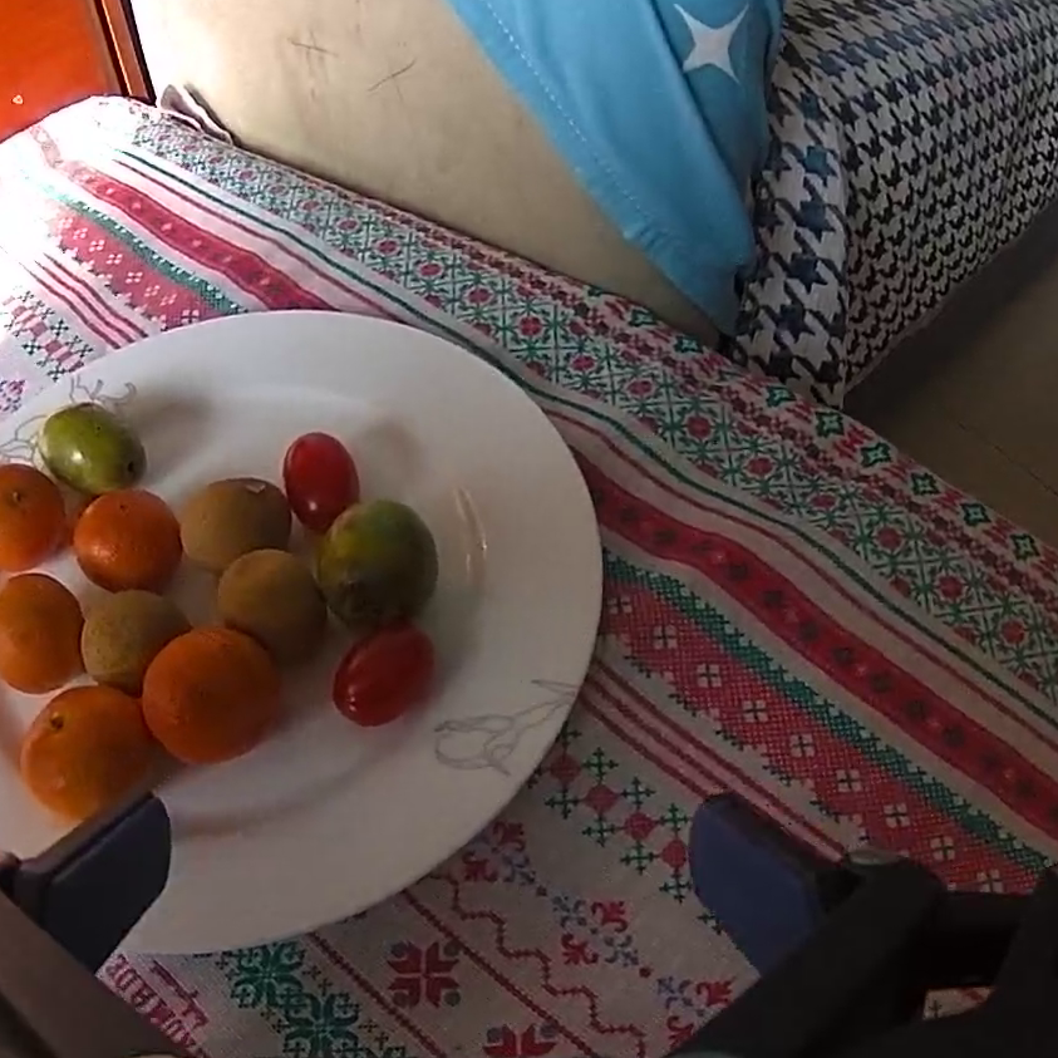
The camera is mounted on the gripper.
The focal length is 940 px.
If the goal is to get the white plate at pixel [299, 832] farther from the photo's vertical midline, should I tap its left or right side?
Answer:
right
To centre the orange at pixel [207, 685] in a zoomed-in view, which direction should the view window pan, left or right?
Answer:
left
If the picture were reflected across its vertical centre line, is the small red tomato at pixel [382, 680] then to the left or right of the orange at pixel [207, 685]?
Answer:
left
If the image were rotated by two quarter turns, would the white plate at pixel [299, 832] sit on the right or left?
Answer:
right
